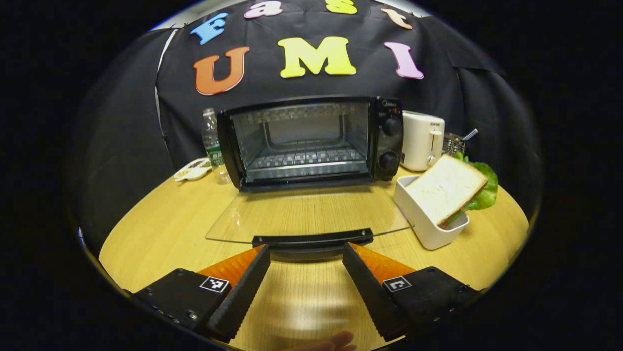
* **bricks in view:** No
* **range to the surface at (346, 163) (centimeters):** 30.1
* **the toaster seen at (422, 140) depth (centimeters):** 29.9
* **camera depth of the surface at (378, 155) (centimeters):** 27.2
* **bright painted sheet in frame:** No
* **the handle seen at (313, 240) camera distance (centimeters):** 15.5
